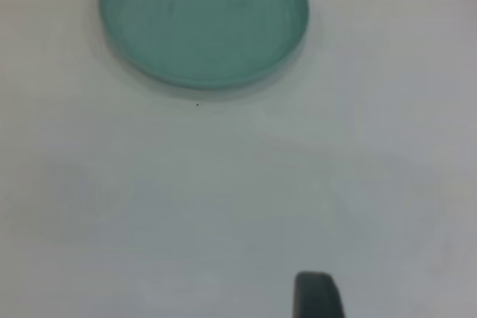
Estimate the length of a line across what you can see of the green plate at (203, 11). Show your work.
Physical size ~ 20.2 cm
Opposite edges: (100, 11), (308, 11)
Apparent size = 308 - 100 = 208 px
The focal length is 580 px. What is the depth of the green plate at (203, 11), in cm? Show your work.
Distance from the camera = focal length * physical size / apparent size = 580 * 20.2 / 208 = 56.3 cm
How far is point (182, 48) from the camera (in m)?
0.555
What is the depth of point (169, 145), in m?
0.505
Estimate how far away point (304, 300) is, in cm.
11.2
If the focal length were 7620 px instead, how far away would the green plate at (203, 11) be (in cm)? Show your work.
Distance from the camera = focal length * physical size / apparent size = 7620 * 20.2 / 208 = 740.0 cm
